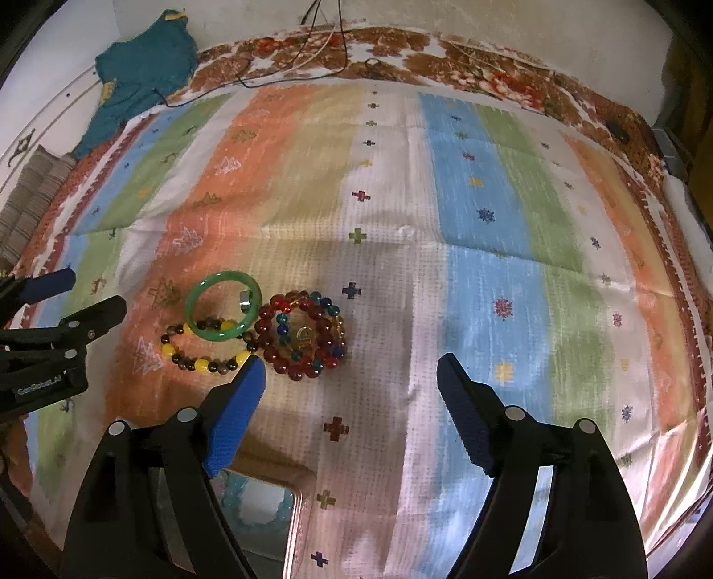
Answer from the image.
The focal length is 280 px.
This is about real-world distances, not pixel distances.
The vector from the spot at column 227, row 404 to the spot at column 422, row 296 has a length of 18.8cm.
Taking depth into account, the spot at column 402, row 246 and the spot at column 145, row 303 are 27.1cm apart.
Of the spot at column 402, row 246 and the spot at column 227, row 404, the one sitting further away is the spot at column 402, row 246.
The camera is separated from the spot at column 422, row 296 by 23.3cm.
